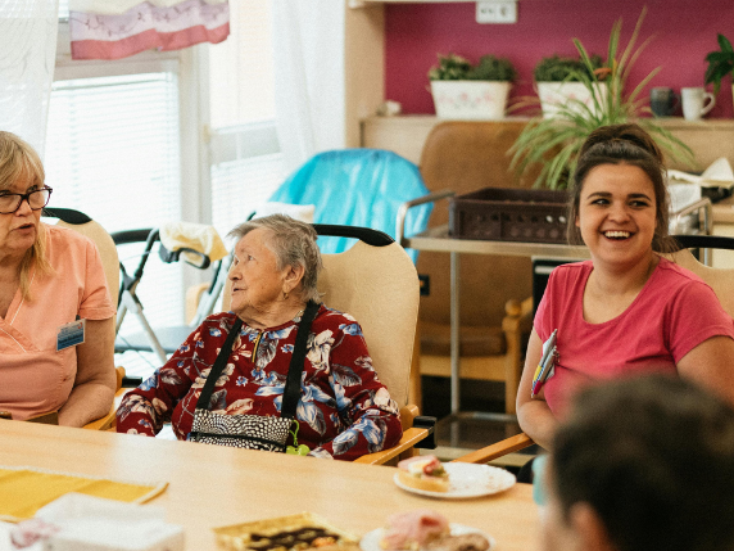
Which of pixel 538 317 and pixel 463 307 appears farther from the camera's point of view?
pixel 463 307

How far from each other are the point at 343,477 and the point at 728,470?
1.20 metres

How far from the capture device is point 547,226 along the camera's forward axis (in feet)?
13.3

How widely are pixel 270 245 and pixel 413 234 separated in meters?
1.60

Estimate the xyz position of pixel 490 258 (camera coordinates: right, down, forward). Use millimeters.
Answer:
(475, -64, 4963)

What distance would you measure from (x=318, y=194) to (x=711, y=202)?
1375 mm

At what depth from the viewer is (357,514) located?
6.31 feet

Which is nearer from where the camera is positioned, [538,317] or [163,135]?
[538,317]

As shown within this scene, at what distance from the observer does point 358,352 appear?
2.74 meters

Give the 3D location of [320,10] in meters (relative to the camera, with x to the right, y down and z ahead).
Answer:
(-0.18, -1.03, 5.00)

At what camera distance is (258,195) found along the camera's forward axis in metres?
5.06

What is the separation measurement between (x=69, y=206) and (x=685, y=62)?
2.44 metres

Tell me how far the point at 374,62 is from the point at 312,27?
465 mm

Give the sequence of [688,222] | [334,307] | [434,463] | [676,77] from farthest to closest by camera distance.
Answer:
1. [676,77]
2. [688,222]
3. [334,307]
4. [434,463]

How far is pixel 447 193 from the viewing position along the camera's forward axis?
457 cm

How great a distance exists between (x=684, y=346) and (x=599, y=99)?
2.57 m

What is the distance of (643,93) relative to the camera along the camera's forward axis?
199 inches

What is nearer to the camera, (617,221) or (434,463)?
(434,463)

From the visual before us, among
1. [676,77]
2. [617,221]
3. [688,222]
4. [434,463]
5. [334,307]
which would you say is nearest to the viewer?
[434,463]

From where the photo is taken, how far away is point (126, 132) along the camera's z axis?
166 inches

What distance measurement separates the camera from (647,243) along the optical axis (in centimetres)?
248

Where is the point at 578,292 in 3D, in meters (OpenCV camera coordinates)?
(0.42, 0.03, 2.60)

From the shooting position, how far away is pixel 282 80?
15.6 ft
